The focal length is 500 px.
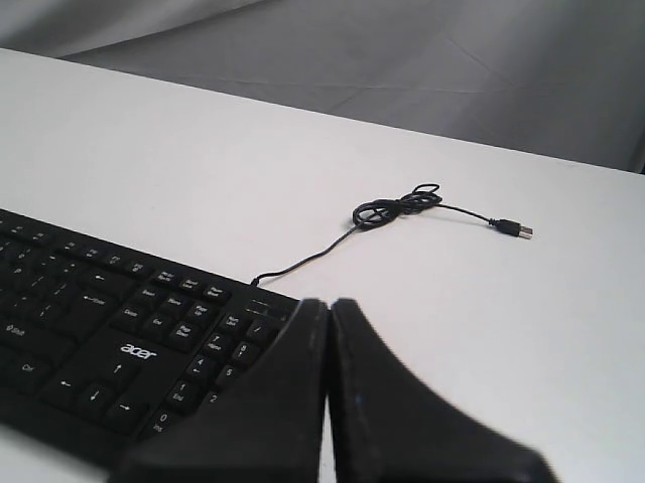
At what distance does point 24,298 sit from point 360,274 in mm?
241

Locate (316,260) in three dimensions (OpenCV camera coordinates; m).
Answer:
(-0.004, 0.034, 0.421)

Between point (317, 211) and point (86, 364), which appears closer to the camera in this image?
point (86, 364)

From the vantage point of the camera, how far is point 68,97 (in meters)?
0.646

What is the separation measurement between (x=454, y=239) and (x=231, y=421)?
0.423 meters

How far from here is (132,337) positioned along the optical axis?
12.11 inches

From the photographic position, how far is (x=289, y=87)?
1.107 meters

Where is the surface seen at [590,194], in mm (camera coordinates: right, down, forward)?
(300, -29, 560)

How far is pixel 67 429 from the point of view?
0.259m

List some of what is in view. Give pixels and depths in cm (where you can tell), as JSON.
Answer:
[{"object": "keyboard", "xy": [111, 332], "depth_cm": 30.9}, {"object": "cable", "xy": [392, 213]}]

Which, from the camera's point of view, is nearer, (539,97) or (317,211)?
(317,211)

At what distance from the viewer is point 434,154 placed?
0.612 metres

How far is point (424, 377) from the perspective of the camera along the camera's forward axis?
331 mm

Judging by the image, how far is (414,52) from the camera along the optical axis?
3.314ft

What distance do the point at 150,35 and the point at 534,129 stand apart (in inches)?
33.60

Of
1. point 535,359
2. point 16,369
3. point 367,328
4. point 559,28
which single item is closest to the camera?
point 367,328

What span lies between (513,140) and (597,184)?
0.504m

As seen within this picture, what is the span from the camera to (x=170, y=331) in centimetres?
31.3
